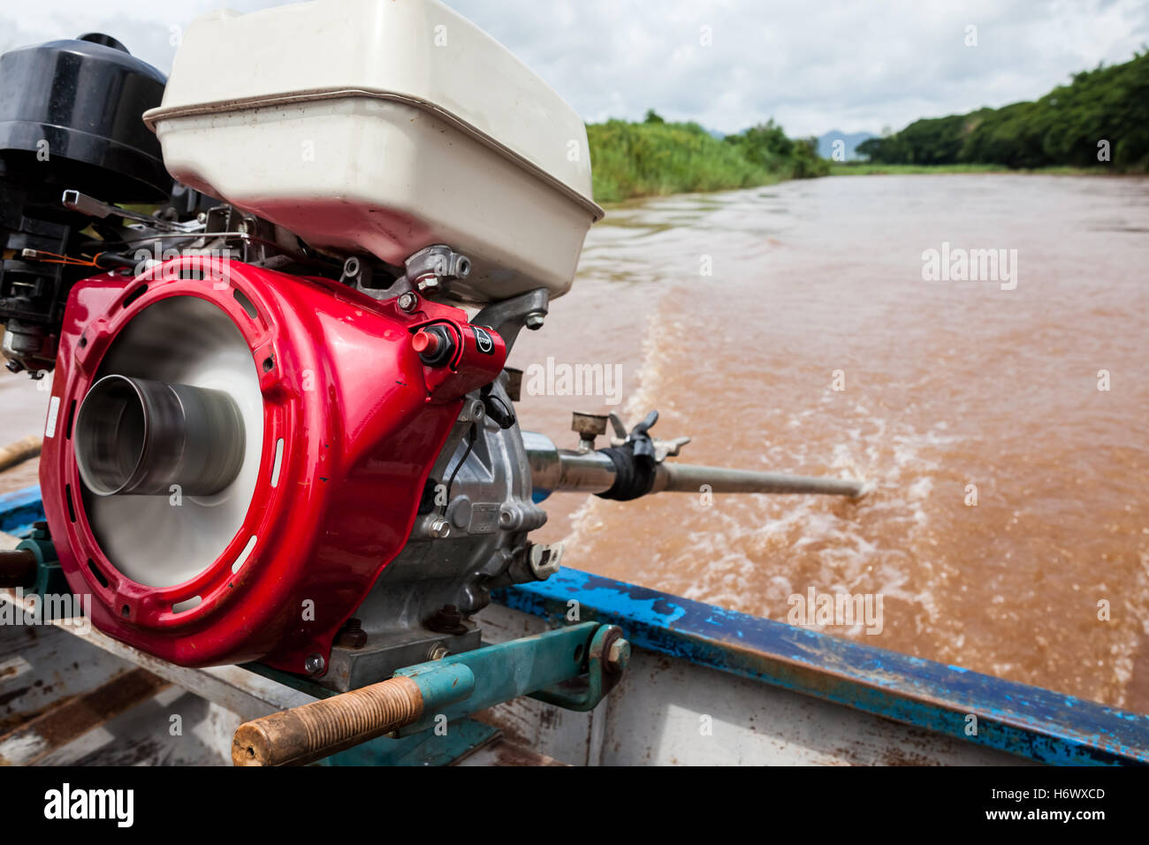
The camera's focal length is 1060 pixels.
Wider than 20 millimetres? I mean the metal pivot mount @ 443,695.
(a) No
(b) Yes
-> b
Grasp planning: width of the red engine housing @ 320,467?
(a) 152 millimetres
(b) 332 millimetres
(c) 70 millimetres
-> b
Can you tell how far the red engine housing @ 320,467 is from the camera?
(a) 159 millimetres
(b) 751 millimetres
(c) 346 millimetres
(d) 74 millimetres
-> b
